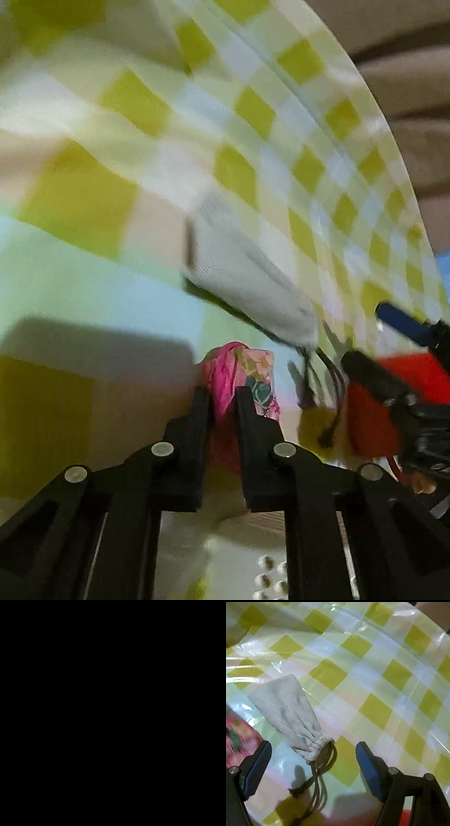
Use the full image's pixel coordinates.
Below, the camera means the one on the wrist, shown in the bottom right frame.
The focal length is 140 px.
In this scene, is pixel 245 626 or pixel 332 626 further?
pixel 332 626

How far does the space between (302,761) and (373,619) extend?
334mm

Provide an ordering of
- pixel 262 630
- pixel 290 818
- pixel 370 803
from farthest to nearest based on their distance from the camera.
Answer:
1. pixel 262 630
2. pixel 370 803
3. pixel 290 818

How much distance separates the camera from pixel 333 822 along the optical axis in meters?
0.141

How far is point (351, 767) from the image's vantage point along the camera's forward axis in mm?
186

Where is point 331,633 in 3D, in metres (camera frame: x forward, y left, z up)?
(0.289, 0.009, 0.191)

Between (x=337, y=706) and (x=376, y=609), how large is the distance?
25.9 cm

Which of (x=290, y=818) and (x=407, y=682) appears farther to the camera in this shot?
(x=407, y=682)

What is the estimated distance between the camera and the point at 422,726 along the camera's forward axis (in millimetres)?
266

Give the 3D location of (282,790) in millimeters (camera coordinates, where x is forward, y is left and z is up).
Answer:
(144, 65, -97)

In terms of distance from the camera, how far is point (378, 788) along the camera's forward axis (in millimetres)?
72

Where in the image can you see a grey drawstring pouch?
(287, 714)

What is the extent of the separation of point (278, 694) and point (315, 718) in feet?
0.206

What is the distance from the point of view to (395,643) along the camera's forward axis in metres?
0.279

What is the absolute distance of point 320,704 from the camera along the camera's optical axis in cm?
21.8

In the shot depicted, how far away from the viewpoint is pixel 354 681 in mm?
261

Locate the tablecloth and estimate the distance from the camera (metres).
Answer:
(379,673), 0.281 metres

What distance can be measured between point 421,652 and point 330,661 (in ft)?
0.740

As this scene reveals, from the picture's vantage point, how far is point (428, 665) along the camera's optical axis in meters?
0.270
